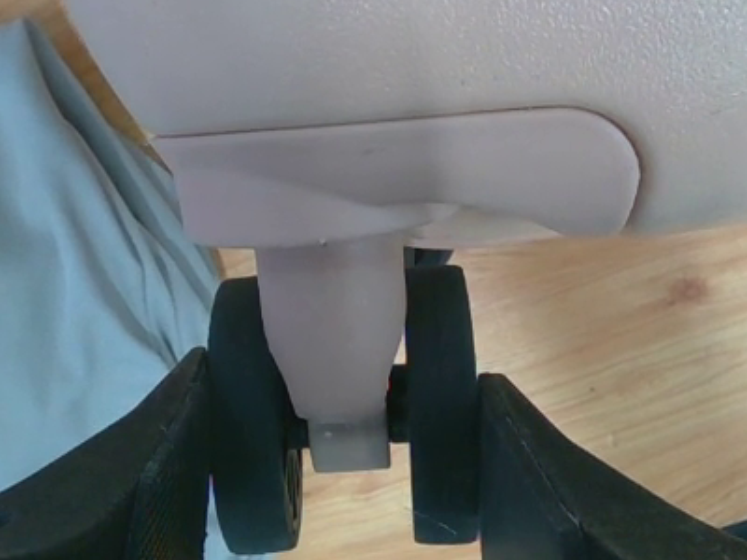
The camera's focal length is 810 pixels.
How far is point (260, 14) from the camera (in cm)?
8.1
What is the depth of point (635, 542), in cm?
7.4
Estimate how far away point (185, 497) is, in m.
0.11
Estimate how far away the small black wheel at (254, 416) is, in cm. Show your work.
Physical size ≈ 4.5 cm
Endpoints: (247, 278), (261, 552)
Size in the image = √((261 − 247)² + (552 − 278)²) = 274 px
Distance from the camera = focal length × physical size ÷ size in the image = 810 × 4.5 ÷ 274 = 13.3 cm
